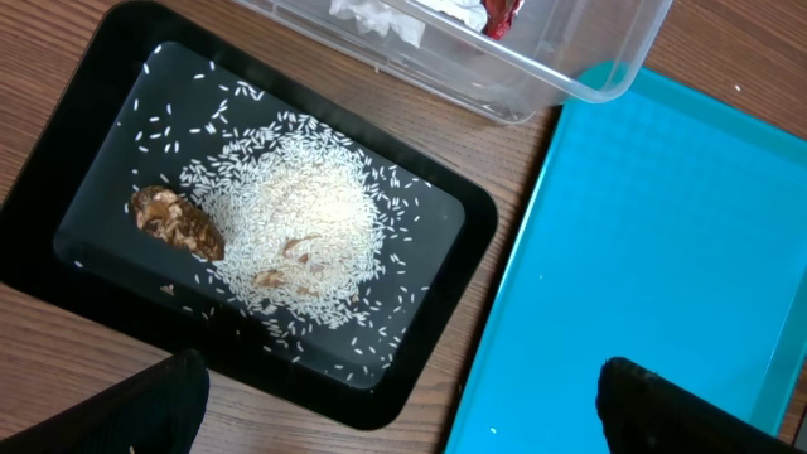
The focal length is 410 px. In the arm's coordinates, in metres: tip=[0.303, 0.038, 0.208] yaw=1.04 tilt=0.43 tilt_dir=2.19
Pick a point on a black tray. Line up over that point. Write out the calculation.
Black tray: at (63, 213)
Where the gripper would land: (351, 255)
Error right in the image ≈ -0.189 m
Error up in the image ≈ 0.031 m
Image right, in the arm's axes = (cos(yaw), sin(yaw)) = (cos(1.04), sin(1.04)) = (0.506, 0.862)
Image up, in the arm's axes = (-sin(yaw), cos(yaw)) = (-0.862, 0.506)
Move = error right * image right + error up * image up = -0.189 * (0.506, 0.862) + 0.031 * (-0.862, 0.506) = (-0.122, -0.147) m
Goal = tip + move = (0.303, 0.038) + (-0.122, -0.147) = (0.181, -0.109) m
Distance to move = sqrt((-0.122)^2 + (-0.147)^2) = 0.191 m
Lined up before the move (within 0.02 m)? 0.191 >= 0.02, so no
